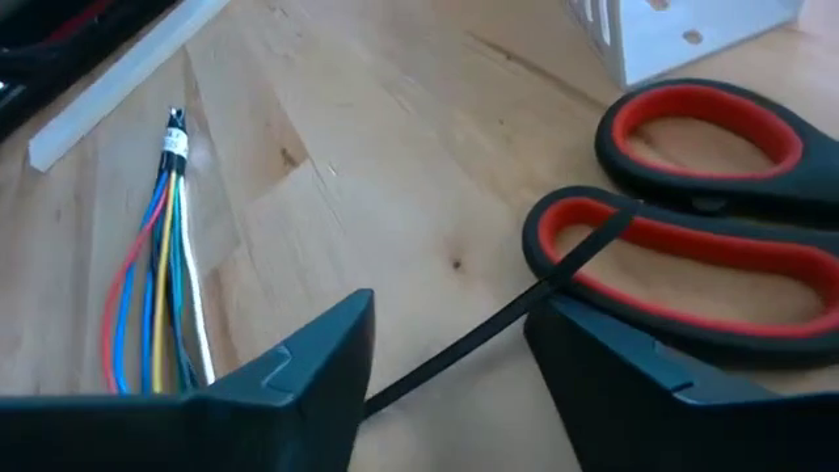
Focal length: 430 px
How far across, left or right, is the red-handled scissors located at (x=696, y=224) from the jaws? 1.7 in to the right.
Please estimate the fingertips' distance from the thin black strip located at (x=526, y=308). 0.8 in from the fingertips.
